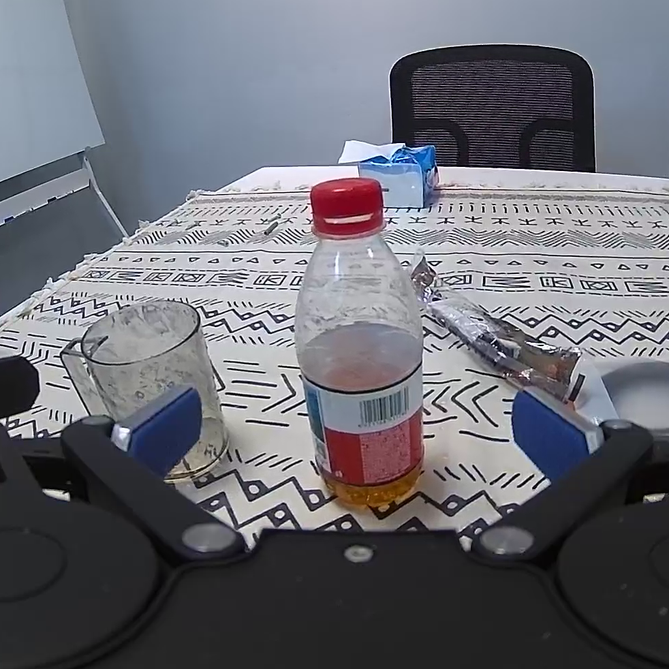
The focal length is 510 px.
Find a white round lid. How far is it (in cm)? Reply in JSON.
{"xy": [655, 394], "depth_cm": 30.2}
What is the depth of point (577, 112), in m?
0.94
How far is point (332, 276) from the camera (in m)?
0.22
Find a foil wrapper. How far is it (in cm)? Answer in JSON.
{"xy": [494, 339], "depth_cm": 37.0}
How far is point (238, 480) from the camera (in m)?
0.29
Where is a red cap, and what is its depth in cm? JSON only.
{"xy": [346, 203], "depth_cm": 21.4}
